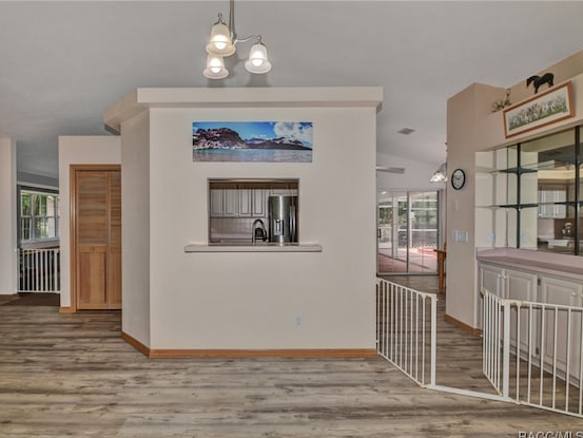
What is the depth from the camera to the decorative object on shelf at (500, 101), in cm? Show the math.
Edge pixels: (510, 90), (491, 111)
Physical size across the view ≈ 32.2 cm
Apparent size = √((510 - 491)² + (111 - 90)²) = 28 px
Focal length ≈ 350 px
Depth = focal length · physical size / apparent size = 350 · 32.2 / 28 = 402.5 cm
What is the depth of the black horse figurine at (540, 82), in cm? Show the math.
Edge pixels: (526, 86), (554, 75)
Physical size across the view ≈ 29.4 cm
Apparent size = √((554 - 526)² + (86 - 75)²) = 30 px
Depth = focal length · physical size / apparent size = 350 · 29.4 / 30 = 343.0 cm
